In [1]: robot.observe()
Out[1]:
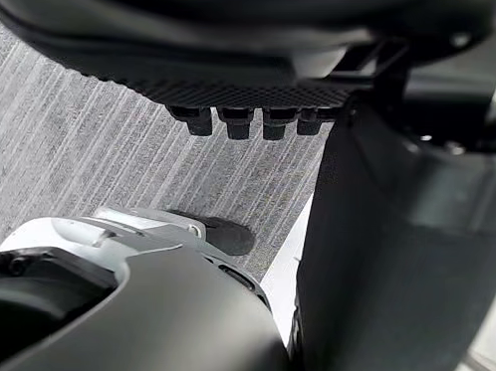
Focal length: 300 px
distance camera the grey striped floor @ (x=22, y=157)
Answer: 0.573 metres.
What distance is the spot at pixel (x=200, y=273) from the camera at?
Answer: 0.107 metres.
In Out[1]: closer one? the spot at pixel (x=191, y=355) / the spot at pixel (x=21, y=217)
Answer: The spot at pixel (x=191, y=355).
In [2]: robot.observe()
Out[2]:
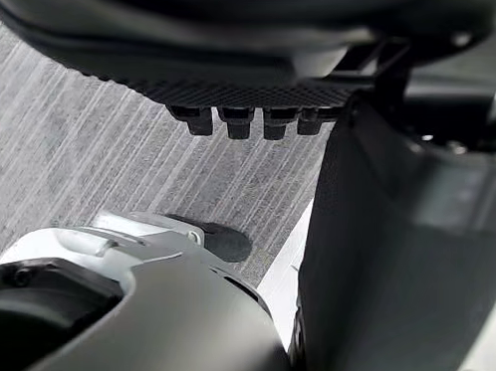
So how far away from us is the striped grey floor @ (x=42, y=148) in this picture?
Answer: 0.570 metres.
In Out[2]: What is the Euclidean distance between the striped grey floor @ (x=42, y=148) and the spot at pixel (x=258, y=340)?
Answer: 0.629 metres.
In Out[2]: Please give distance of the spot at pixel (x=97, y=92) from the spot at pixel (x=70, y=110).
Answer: 0.061 metres.
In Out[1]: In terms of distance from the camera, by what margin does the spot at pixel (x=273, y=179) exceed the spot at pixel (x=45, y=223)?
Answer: 0.430 metres.
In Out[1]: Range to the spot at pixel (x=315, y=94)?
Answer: 0.073 metres.
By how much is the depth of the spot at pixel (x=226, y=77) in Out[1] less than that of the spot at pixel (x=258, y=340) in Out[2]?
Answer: 0.030 metres.
